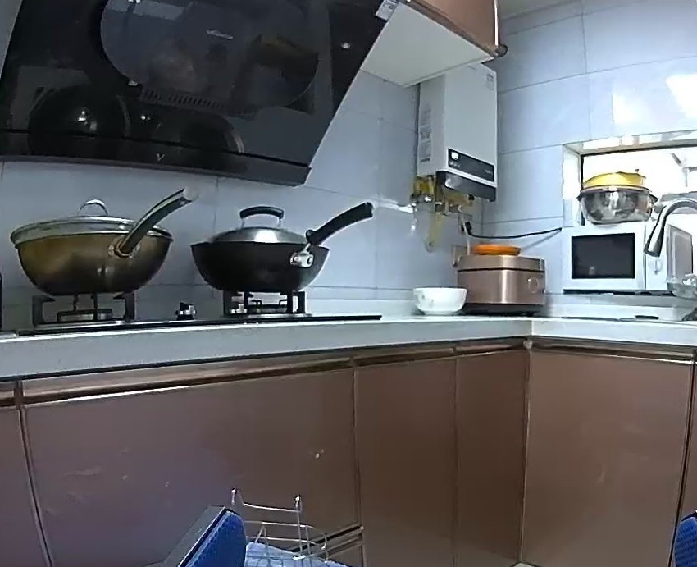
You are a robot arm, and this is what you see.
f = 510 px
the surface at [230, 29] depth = 989 mm.
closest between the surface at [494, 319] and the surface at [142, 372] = The surface at [142, 372].
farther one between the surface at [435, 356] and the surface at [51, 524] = The surface at [435, 356].
